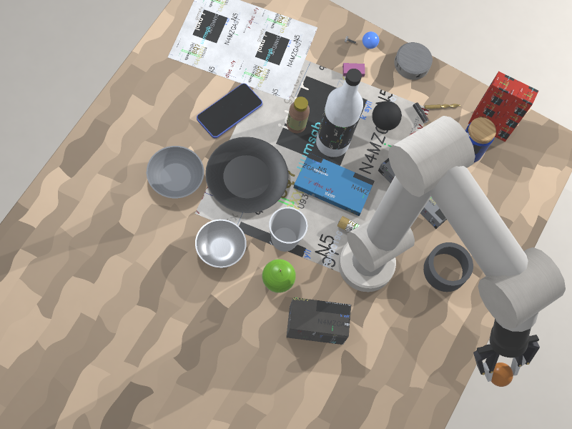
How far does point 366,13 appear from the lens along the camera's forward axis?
303.6cm

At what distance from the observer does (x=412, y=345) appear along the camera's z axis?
190.1 cm

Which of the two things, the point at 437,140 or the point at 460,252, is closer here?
the point at 437,140

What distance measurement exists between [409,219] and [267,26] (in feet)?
2.499

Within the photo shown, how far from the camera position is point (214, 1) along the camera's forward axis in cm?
215.9

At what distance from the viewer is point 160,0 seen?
2.981 metres

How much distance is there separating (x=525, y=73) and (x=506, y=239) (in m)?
1.745

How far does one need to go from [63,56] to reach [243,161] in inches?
44.21

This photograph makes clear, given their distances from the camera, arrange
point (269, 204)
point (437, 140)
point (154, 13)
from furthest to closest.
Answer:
point (154, 13)
point (269, 204)
point (437, 140)

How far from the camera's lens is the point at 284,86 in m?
2.093

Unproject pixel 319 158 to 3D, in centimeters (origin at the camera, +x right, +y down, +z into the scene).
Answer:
(7.5, -12.4, 201.4)

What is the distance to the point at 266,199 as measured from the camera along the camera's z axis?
1.977 m

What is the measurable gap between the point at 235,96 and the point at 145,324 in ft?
1.837

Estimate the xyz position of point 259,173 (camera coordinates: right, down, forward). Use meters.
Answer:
(-0.059, -0.091, 2.005)

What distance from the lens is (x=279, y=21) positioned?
2156 mm

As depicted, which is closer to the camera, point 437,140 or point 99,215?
point 437,140

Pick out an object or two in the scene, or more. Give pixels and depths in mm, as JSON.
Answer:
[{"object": "plate", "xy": [247, 174], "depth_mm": 2001}, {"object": "ball", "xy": [387, 115], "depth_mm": 2020}]

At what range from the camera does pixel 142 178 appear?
198.0cm
